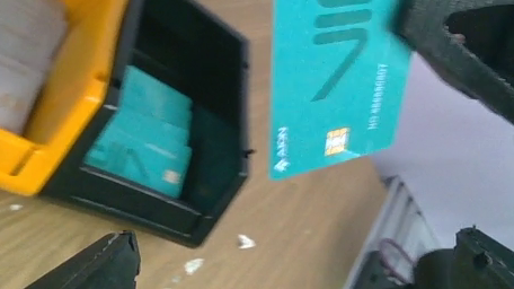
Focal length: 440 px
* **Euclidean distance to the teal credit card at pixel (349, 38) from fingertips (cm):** 7.2
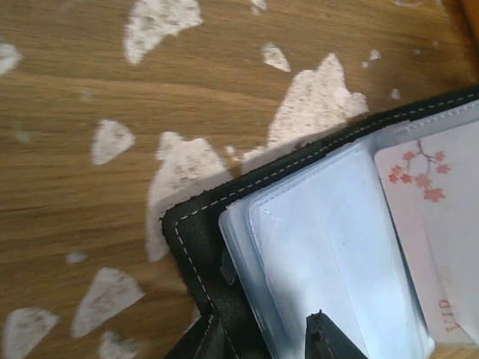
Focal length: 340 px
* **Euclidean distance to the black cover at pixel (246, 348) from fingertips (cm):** 0.6
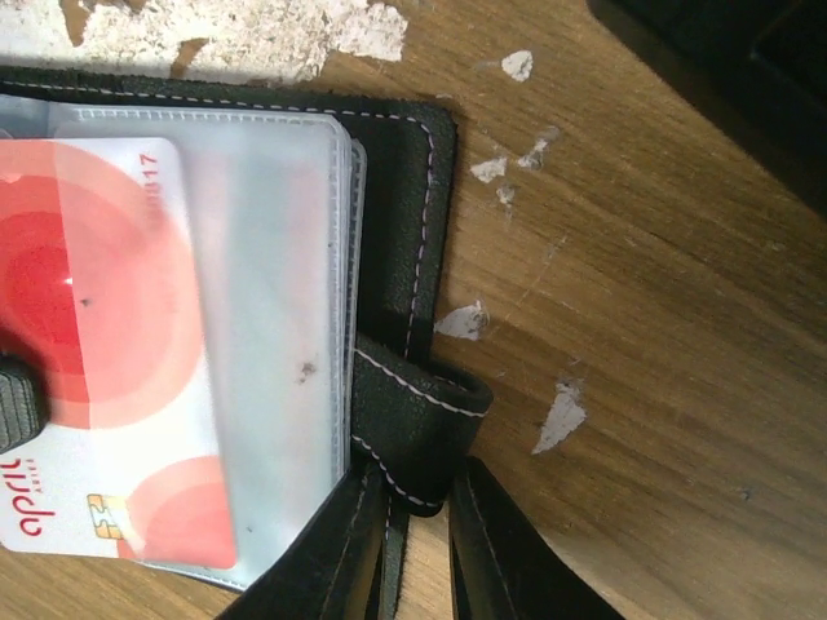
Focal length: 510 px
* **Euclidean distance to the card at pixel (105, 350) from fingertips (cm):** 6.2
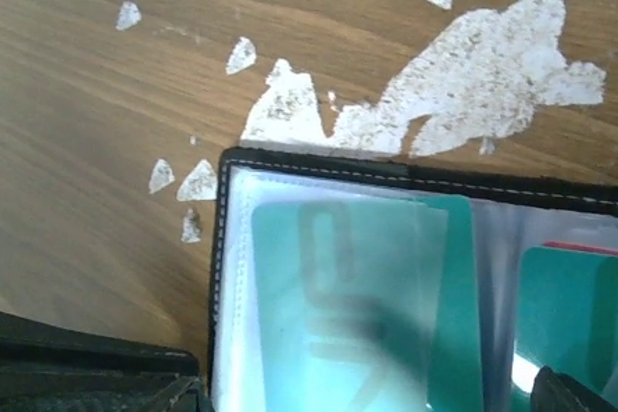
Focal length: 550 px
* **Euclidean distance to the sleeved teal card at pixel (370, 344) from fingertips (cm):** 2.3
